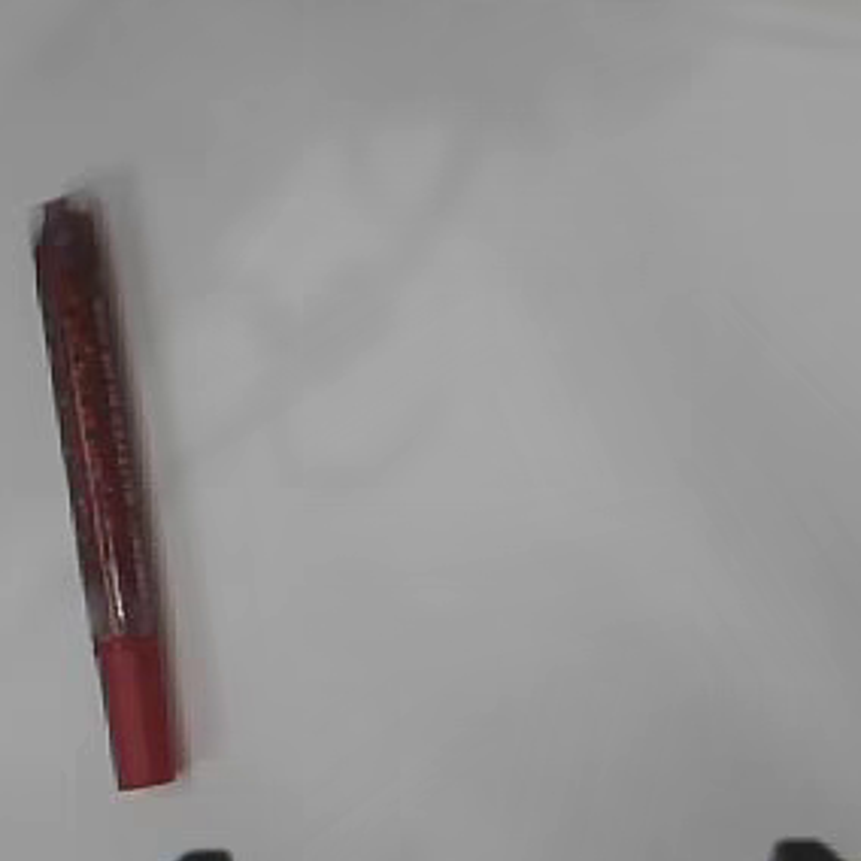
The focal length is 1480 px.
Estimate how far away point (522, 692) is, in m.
0.314
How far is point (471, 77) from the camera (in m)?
0.317
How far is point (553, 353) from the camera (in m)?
0.313
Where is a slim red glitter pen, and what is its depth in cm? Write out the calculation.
Position in the image: (68, 237)
Edge pixels: (62, 198), (152, 782)
Span in pixels = sqrt((152 - 62)^2 + (782 - 198)^2) = 591 px
Real span ≈ 12.8 cm
Distance = focal length * real span / span in pixels = 1480 * 12.8 / 591 = 32.1 cm
